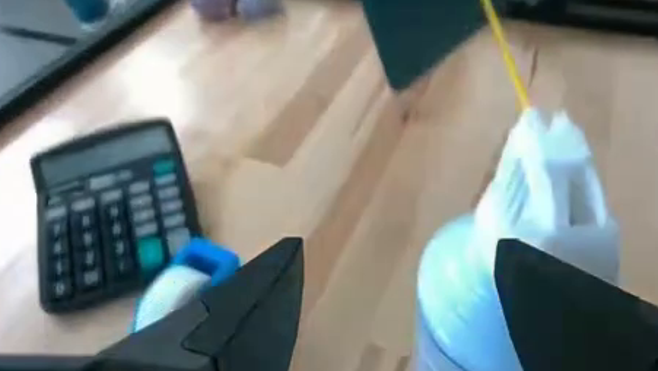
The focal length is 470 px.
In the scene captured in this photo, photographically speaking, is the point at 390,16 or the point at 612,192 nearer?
the point at 390,16

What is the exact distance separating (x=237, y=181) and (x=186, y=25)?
328mm

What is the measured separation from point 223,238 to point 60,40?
271.5 centimetres

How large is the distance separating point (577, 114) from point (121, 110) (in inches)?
18.79

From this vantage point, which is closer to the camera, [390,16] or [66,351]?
[390,16]

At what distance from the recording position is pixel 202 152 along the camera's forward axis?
465 mm

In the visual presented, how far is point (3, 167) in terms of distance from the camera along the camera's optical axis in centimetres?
47.7

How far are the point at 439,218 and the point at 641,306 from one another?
0.312m

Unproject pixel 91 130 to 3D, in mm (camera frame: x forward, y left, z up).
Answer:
(506, 249, 58)

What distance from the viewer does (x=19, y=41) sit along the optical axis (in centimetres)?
260.2

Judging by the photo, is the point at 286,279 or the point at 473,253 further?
the point at 473,253

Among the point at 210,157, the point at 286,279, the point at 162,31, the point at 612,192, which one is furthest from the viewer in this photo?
the point at 162,31

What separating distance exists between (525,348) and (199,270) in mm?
255

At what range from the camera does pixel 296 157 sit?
1.466 feet

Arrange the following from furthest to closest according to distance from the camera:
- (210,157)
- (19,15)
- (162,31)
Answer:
1. (19,15)
2. (162,31)
3. (210,157)

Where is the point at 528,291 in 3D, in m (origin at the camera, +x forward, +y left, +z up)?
(0.088, -0.038, -0.020)

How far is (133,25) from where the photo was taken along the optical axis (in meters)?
0.655

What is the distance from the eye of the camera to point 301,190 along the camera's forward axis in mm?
416

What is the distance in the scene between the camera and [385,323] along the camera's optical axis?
32.3 cm

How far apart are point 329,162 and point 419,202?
0.310ft

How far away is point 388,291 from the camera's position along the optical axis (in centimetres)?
34.0

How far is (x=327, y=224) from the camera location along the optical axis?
387 millimetres

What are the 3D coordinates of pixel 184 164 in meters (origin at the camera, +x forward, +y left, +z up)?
(0.417, 0.125, 0.018)
